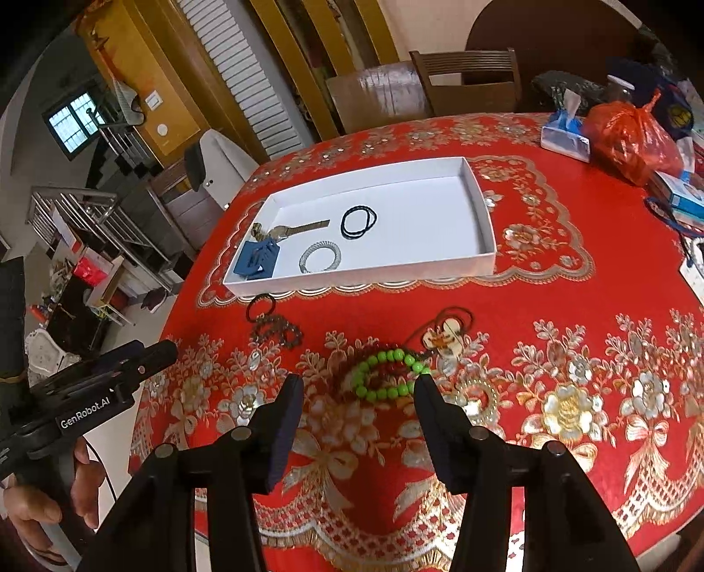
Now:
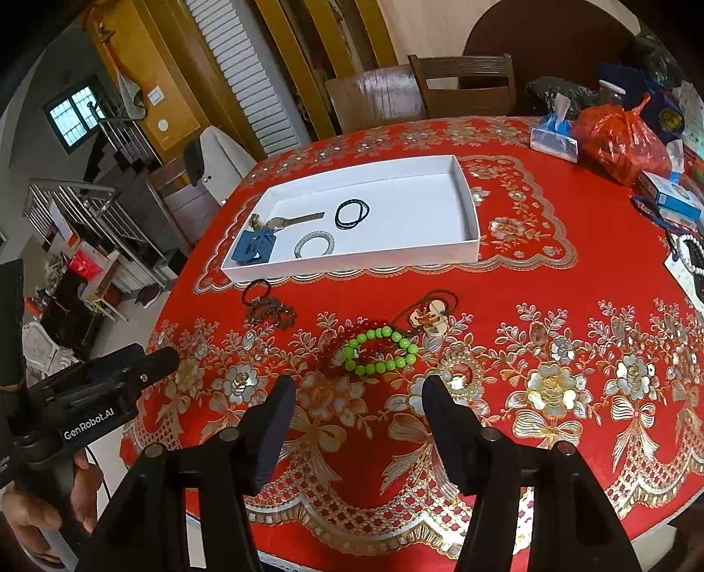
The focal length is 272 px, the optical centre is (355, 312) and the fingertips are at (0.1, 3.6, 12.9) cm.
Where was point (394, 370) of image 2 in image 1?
[407, 395]
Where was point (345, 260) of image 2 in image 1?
[352, 275]
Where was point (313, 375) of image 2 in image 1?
[322, 399]
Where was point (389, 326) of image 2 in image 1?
[401, 348]
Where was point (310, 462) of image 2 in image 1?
[322, 488]
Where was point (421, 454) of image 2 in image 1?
[434, 482]
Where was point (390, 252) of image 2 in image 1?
[400, 266]
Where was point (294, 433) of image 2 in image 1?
[303, 459]
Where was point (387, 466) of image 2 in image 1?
[400, 493]
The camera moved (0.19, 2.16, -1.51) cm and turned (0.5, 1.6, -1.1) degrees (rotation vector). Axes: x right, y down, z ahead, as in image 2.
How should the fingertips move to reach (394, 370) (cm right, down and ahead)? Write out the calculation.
Match in image 1: (407, 395)
Lens distortion: too large to triangulate
Estimated depth ≈ 23.6 cm
Right of the camera = (x − centre x) × depth ÷ focal length = (394 − 355) × 23.6 ÷ 272 = 3.4 cm
Down from the camera = (y − centre y) × depth ÷ focal length = (370 − 312) × 23.6 ÷ 272 = 5.0 cm
From the fingertips = (right, down, depth) − fingertips = (3.4, 5.0, 23.6) − (0.1, 3.6, 12.9) = (3.3, 1.4, 10.7) cm
Between the fingers? no
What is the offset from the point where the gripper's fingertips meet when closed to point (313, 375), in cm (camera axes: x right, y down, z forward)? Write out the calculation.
Match in image 1: (322, 399)
Lens distortion: too large to triangulate
Estimated depth ≈ 25.7 cm
Right of the camera ≈ -4.1 cm
Down from the camera ≈ 6.1 cm
From the fingertips = (right, down, depth) − fingertips = (-4.1, 6.1, 25.7) − (0.1, 3.6, 12.9) = (-4.2, 2.5, 12.8) cm
Between the fingers? no
